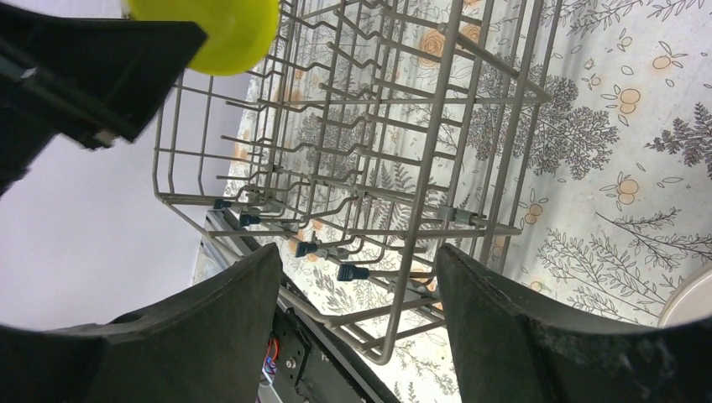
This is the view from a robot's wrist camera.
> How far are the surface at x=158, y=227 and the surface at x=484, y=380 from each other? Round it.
About 74 centimeters
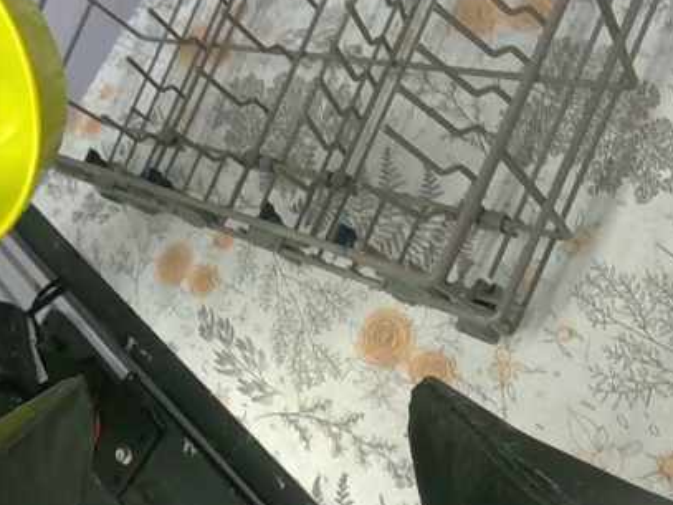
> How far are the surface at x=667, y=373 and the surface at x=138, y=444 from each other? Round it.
About 38 centimeters
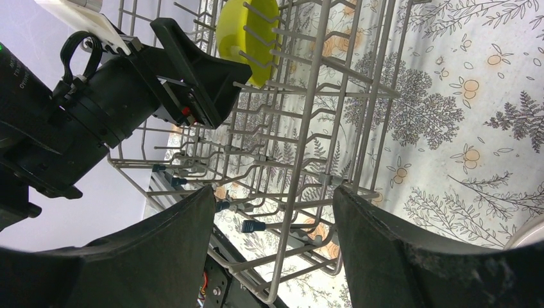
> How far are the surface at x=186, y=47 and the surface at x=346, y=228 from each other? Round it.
About 18 centimeters
